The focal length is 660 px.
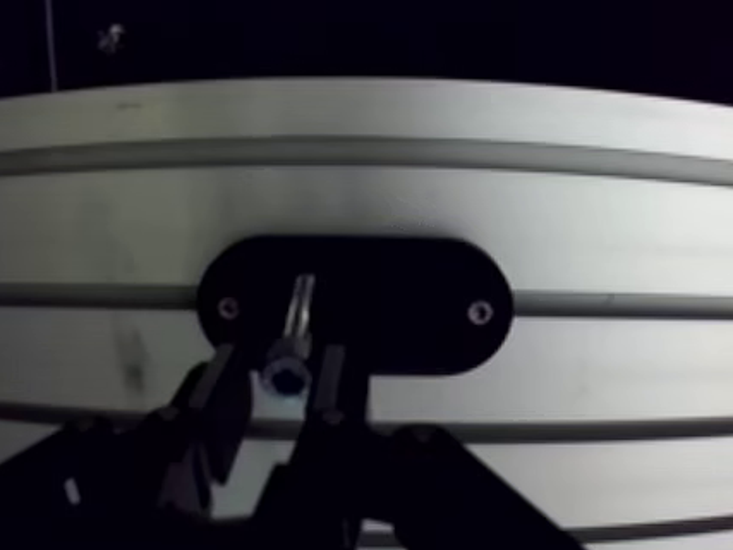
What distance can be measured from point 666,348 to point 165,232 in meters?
0.183

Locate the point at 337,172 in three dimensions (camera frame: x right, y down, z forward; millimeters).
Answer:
(-10, -33, 212)

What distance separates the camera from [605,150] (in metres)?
0.211

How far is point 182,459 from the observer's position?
118mm

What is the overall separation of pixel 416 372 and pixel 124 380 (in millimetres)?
109

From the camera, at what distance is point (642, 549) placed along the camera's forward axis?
0.247 m

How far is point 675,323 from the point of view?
220 millimetres

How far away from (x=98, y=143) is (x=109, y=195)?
0.061ft

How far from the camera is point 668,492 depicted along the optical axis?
9.40 inches

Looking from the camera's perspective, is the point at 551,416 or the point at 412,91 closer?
the point at 412,91

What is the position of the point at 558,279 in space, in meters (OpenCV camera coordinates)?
(0.065, 0.001, 0.218)

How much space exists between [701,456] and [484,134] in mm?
155

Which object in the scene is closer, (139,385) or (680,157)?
(680,157)

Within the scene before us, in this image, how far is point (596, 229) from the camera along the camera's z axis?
0.700 ft

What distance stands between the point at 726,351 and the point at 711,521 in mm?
85

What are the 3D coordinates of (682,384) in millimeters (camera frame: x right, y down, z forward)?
(119, 40, 226)

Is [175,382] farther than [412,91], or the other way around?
[175,382]

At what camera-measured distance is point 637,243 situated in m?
0.214

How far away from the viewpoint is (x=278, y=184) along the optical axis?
0.701 feet

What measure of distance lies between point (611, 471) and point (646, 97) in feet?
0.466

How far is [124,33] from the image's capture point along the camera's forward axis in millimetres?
203
